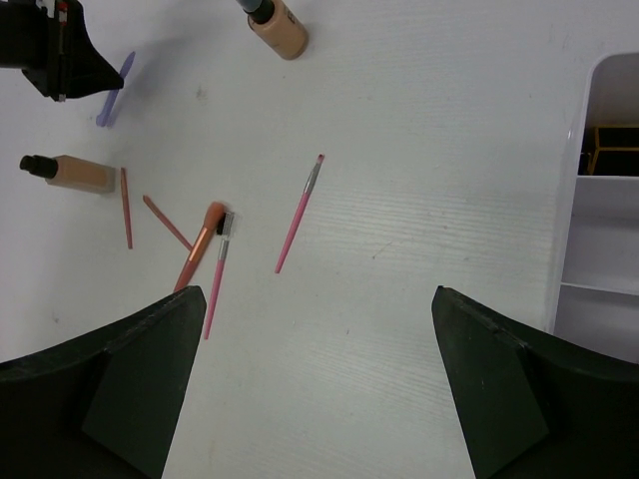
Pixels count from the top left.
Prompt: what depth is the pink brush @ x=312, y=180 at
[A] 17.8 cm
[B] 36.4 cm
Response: B

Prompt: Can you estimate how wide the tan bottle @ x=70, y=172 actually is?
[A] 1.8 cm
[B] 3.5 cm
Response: B

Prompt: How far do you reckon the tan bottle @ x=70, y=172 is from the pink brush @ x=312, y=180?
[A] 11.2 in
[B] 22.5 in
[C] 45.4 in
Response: A

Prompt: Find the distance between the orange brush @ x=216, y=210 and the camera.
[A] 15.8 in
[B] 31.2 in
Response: A

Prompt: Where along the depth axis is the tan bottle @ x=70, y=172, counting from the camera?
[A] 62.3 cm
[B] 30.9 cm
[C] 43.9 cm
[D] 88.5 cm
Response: C

